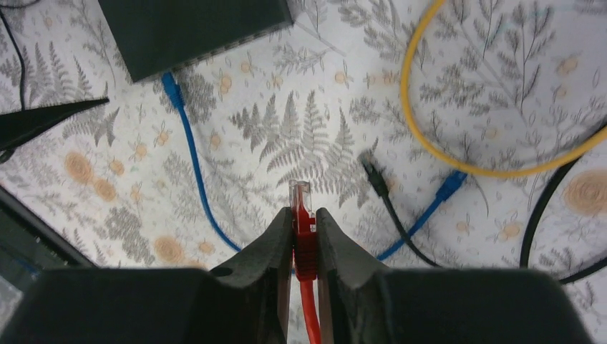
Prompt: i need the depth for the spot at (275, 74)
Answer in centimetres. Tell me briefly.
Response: From the viewpoint of this photo, the spot at (275, 74) is 28.3 centimetres away.

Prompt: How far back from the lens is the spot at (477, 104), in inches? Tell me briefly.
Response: The spot at (477, 104) is at a depth of 10.0 inches.

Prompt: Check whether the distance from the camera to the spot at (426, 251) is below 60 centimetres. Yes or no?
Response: Yes.

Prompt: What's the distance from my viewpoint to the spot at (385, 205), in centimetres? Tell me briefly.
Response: The spot at (385, 205) sits 29.1 centimetres from the camera.

